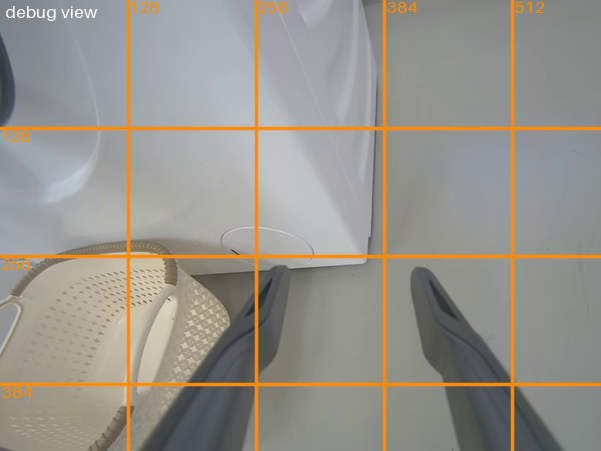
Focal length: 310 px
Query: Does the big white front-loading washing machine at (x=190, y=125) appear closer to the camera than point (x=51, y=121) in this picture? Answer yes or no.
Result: Yes
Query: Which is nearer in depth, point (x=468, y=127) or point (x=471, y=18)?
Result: point (x=468, y=127)
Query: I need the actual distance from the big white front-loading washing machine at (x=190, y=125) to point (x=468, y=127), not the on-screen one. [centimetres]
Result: 39.3
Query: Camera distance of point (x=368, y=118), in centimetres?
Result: 44.8
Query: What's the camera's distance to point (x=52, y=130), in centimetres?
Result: 26.6
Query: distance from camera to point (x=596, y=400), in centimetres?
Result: 22.5
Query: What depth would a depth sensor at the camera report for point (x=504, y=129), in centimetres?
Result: 39.6
